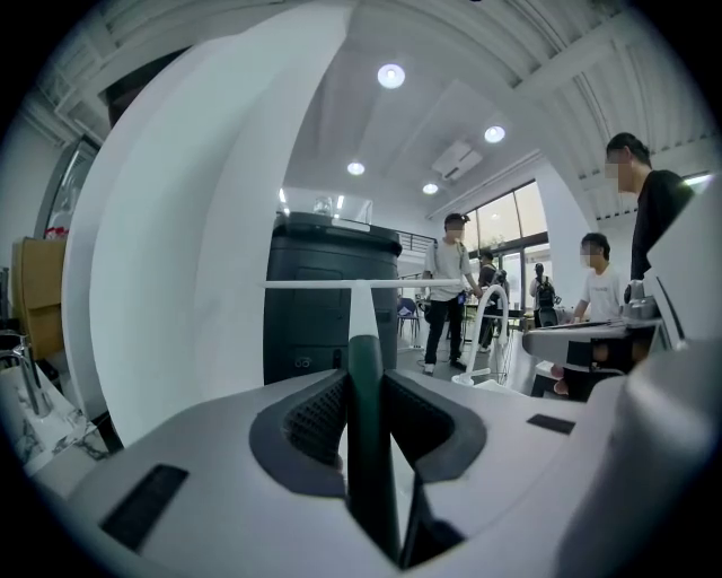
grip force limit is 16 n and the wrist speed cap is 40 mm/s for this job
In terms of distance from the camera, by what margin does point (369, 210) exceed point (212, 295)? About 223.7 inches.
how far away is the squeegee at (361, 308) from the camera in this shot The camera is 5.4 inches from the squeegee at (361, 308).
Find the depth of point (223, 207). Its depth is about 5.7 inches.
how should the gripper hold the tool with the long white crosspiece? grip it firmly by its dark handle and keep the wide crosspiece clear of things nearby.
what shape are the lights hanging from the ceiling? they look round.
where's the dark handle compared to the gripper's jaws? it's in between the two black jaws.
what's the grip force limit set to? 16 n
